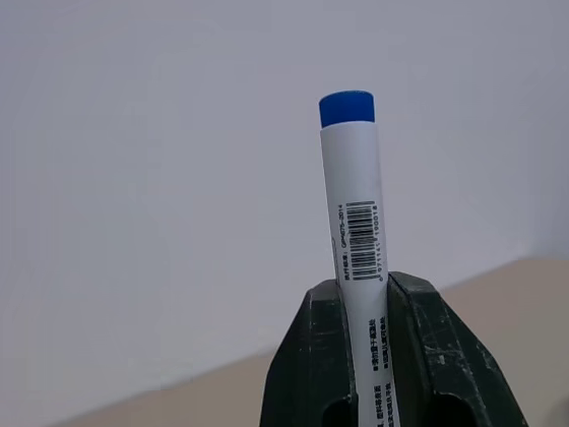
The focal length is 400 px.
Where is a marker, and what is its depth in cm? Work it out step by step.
Position in the image: (349, 129)
Edge pixels: (339, 286), (386, 282)
Size in the image = √((386 - 339)² + (286 - 282)²) = 47 px
Actual size ≈ 1.0 cm
Depth = focal length × actual size / size in the image = 400 × 1.0 / 47 = 8.5 cm
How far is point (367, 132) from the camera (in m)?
0.09
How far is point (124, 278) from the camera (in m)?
0.53
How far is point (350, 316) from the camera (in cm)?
9.0
